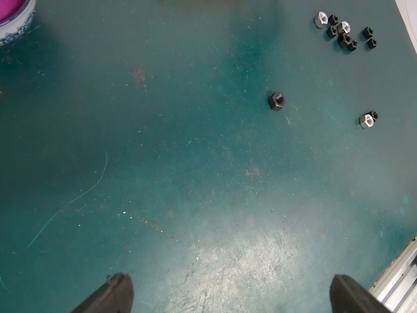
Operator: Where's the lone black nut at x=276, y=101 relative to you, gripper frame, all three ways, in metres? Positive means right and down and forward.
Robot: +0.070, -0.024, +0.274
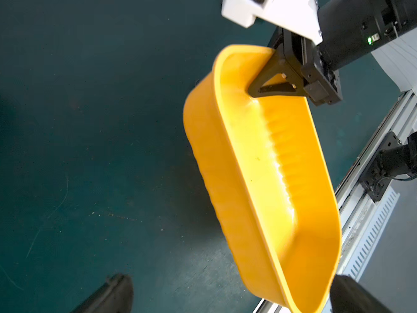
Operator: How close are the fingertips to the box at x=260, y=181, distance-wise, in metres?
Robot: 0.192
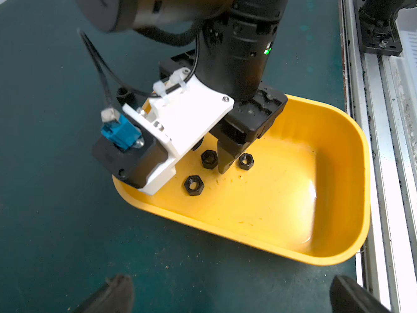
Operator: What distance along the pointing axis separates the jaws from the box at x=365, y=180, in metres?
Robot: 0.106
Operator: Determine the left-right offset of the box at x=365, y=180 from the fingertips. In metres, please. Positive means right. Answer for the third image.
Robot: +0.122
